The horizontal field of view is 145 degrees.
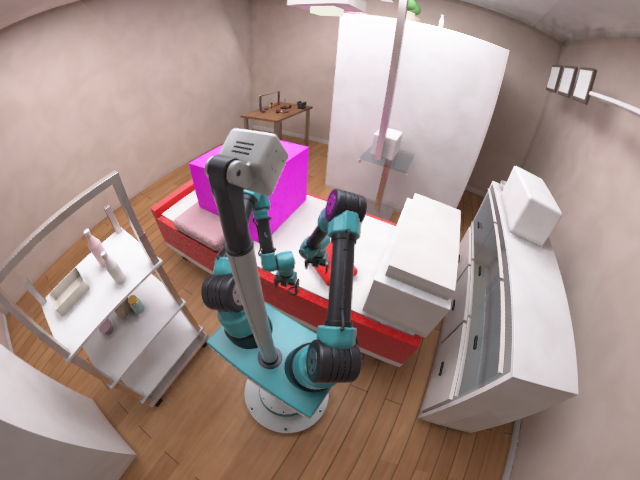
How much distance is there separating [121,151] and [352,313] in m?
3.35

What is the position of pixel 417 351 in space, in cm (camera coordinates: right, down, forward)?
(73.3, 83.8, 167.3)

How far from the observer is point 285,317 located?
954mm

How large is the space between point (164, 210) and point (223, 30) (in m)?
3.30

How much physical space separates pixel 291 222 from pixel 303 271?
460 millimetres

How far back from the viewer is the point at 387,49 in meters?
1.82

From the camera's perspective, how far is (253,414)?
4.124 feet

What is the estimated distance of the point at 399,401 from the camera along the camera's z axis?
1398 mm

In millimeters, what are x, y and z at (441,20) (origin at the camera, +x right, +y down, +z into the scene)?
(1105, -1996, 1484)

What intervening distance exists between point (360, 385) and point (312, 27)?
14.956 ft

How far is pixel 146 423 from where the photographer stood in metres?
1.09

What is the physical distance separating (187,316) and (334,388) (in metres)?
1.04

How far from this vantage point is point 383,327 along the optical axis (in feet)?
4.16

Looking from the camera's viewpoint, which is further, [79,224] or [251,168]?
[79,224]

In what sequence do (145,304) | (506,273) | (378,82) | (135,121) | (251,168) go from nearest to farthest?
(251,168) → (145,304) → (506,273) → (378,82) → (135,121)

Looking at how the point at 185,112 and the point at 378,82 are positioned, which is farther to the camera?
the point at 185,112

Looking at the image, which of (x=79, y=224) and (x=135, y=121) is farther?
(x=135, y=121)

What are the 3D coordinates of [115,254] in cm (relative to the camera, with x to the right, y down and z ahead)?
(-105.4, 7.5, 100.1)

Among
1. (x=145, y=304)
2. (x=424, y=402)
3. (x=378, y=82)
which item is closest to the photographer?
(x=145, y=304)

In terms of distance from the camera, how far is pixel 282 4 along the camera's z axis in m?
2.82

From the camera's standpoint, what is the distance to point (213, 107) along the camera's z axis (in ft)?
11.71

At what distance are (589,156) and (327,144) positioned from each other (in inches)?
153.21

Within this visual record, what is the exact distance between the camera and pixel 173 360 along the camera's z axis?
128.2 centimetres
